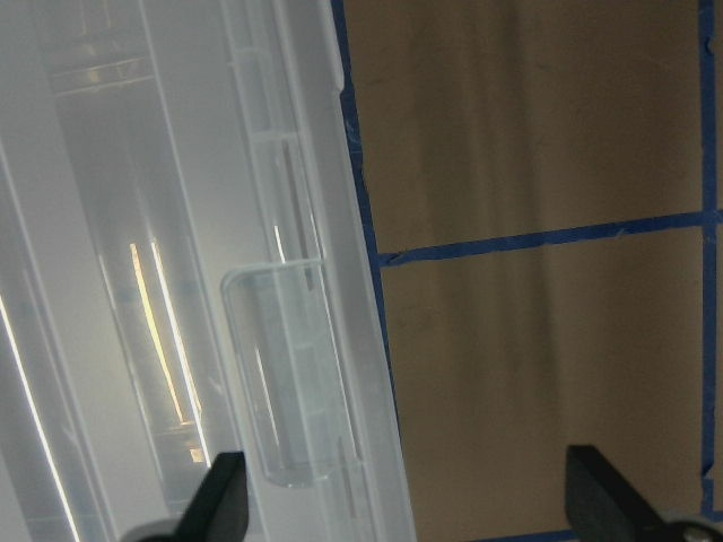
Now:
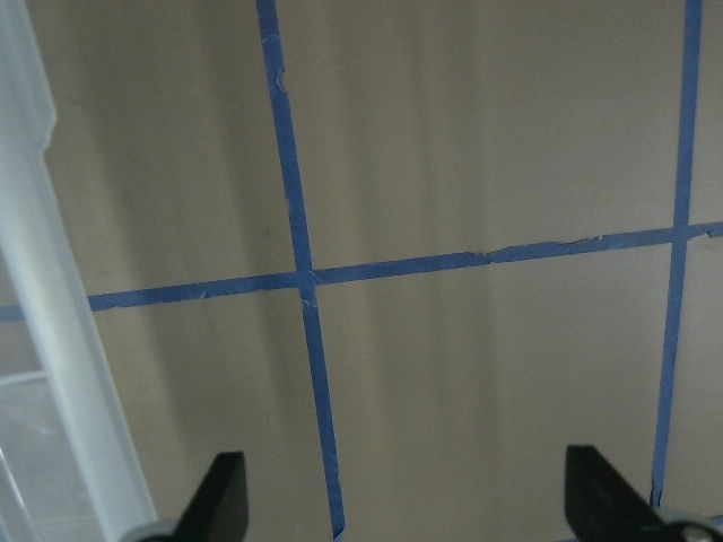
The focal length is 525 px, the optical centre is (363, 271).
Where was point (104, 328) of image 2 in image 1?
[533, 263]
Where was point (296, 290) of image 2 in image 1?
[700, 228]
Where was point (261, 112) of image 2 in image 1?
[690, 72]
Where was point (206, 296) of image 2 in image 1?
[622, 234]
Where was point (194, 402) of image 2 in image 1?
[598, 334]
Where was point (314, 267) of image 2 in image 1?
[718, 206]
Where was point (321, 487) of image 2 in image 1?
[697, 420]
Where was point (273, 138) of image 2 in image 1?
[698, 93]
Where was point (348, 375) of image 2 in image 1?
out of view
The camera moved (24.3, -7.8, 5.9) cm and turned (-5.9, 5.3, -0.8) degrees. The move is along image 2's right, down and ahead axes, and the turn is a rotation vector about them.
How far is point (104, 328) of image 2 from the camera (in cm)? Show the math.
Same point in image 1: (533, 263)
Lens distortion: small
Corrected for the turn = (533, 263) rotated by (5.9, -5.3, 0.8) degrees = (482, 212)
Disparity in x = 482 - 104 = 378 px
Pixels from centre = 482 - 363 = 119 px
Depth = (focal length · move right - pixels from centre · move ahead) / disparity = (525 · 24.3 - 119 · 5.9) / 378 = (12757.5 - 702.1) / 378 = 12055.4 / 378 = 31.9 cm
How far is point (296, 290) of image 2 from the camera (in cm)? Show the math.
Same point in image 1: (700, 228)
Lens distortion: small
Corrected for the turn = (700, 228) rotated by (5.9, -5.3, 0.8) degrees = (640, 181)
Disparity in x = 640 - 296 = 344 px
Pixels from centre = 640 - 363 = 277 px
Depth = (focal length · move right - pixels from centre · move ahead) / disparity = (525 · 24.3 - 277 · 5.9) / 344 = (12757.5 - 1634.3) / 344 = 11123.2 / 344 = 32.3 cm
